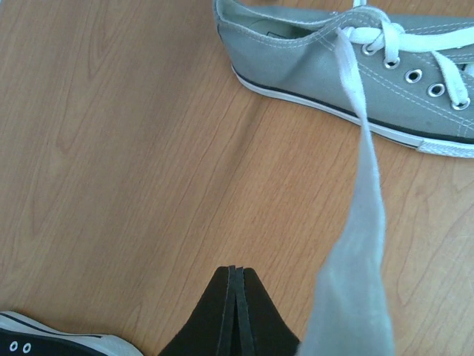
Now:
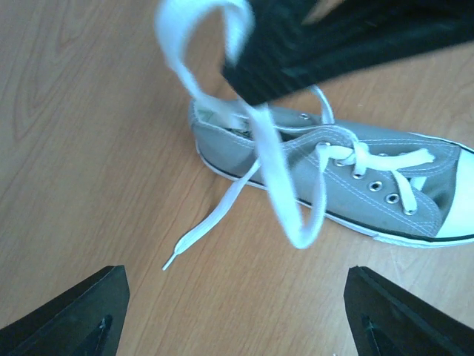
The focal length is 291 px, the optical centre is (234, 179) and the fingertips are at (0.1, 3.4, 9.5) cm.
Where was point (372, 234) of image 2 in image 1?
[417, 143]
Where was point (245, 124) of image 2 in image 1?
[269, 23]
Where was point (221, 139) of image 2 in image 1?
[246, 40]
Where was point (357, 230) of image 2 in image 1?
[397, 139]
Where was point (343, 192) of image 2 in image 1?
[375, 88]
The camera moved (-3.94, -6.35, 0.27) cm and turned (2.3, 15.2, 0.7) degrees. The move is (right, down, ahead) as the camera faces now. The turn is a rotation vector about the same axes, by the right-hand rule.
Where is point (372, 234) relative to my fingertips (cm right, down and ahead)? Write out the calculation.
In image 1: (417, 143)
Lens distortion: small
Without the rotation = (417, 143) rotated by (-2.3, -15.2, -0.7) degrees = (322, 157)
Parallax in y = 157 - 234 = -77 px
Pixels from centre = 157 - 179 = -22 px
Depth = (focal length * move down - pixels from centre * move ahead) / parallax = (291 * (-6.35) - (-22) * 0.27) / (-77) = (-1847.85 - (-5.94)) / (-77) = -1841.91 / (-77) = 23.9 cm
Right of the camera: about 11.5 cm
Down from the camera: about 4.6 cm
From the fingertips = (right, down, depth) - fingertips = (11.5, 4.6, 23.9) - (0.1, 3.4, 9.5) = (11.4, 1.2, 14.4) cm
Between the fingers? no
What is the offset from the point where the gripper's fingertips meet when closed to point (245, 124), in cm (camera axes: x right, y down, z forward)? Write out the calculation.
In image 1: (269, 23)
Lens distortion: small
Without the rotation = (269, 23) rotated by (-2.3, -15.2, -0.7) degrees = (190, 37)
Parallax in y = 37 - 124 = -87 px
Pixels from centre = 37 - 179 = -142 px
Depth = (focal length * move down - pixels from centre * move ahead) / parallax = (291 * (-6.35) - (-142) * 0.27) / (-87) = (-1847.85 - (-38.34)) / (-87) = -1809.51 / (-87) = 20.8 cm
Right of the camera = (x - centre x) * depth / focal length = (245 - 234) * 20.8 / 291 = 0.8 cm
Down from the camera = (y - centre y) * depth / focal length = (124 - 179) * 20.8 / 291 = -3.9 cm
From the fingertips = (right, down, depth) - fingertips = (0.8, -3.9, 20.8) - (0.1, 3.4, 9.5) = (0.7, -7.3, 11.3) cm
Between the fingers? no
